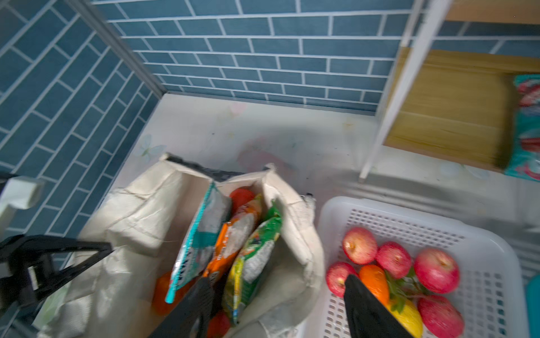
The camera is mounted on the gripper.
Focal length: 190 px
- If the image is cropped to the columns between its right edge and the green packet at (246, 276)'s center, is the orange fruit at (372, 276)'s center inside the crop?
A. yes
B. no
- A
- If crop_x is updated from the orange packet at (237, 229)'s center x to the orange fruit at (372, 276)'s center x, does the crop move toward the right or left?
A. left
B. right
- B
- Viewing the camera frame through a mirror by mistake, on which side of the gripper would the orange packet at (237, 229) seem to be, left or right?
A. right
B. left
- A
